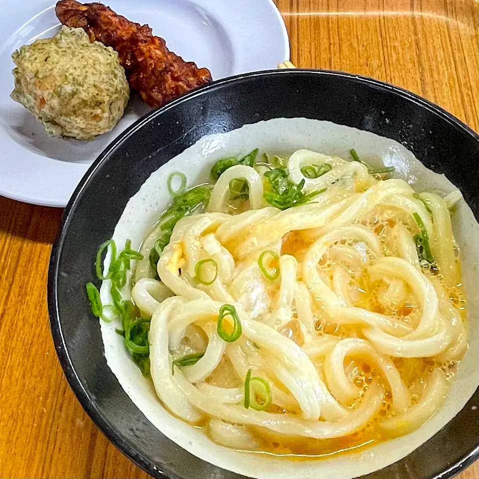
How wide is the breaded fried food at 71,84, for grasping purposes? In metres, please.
about 0.058 m
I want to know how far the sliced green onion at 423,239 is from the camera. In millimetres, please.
about 304 mm
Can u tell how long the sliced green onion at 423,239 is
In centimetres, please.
about 2.0 cm
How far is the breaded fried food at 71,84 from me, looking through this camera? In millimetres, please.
about 359 mm
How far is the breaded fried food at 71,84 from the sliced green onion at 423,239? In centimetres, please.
about 17.4 cm
